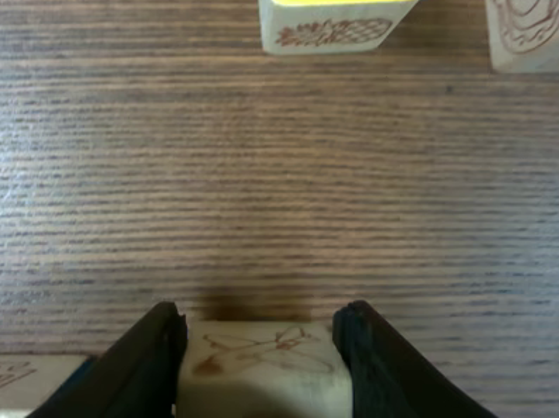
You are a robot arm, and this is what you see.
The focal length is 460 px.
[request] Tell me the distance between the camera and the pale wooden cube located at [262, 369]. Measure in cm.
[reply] 7.9
